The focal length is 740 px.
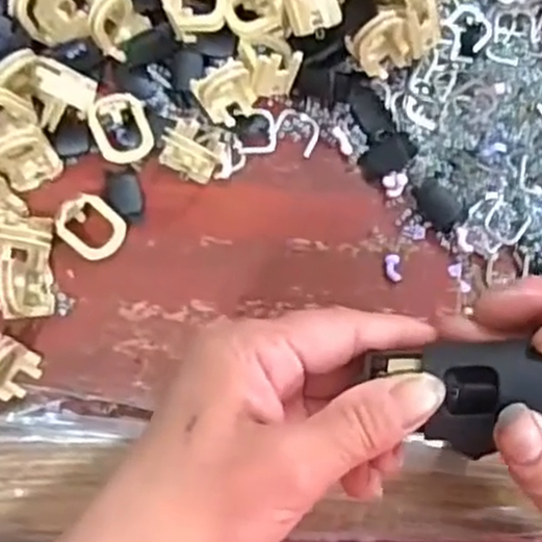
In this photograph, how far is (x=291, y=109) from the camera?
0.333m

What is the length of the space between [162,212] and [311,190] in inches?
2.46

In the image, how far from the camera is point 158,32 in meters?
0.333

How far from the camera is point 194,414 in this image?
0.202 m

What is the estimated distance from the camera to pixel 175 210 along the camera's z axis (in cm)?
32.8

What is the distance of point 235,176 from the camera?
0.329 m

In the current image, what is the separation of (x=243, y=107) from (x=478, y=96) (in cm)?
10.0

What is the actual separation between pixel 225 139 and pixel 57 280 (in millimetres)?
89

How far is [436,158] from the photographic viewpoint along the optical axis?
1.059 feet

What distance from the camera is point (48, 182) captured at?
329 mm

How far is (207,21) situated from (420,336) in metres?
0.166

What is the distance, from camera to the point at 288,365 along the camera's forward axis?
21.6 cm

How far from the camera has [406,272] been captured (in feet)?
1.051

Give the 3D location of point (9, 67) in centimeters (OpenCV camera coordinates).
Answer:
(-9.5, -7.5, 31.7)

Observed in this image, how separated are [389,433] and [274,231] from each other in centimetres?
13.8

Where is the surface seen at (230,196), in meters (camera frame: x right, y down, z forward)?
(-0.015, -0.031, 0.329)

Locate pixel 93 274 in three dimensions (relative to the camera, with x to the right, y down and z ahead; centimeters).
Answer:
(-6.9, 0.3, 32.2)

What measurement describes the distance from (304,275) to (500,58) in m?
0.130
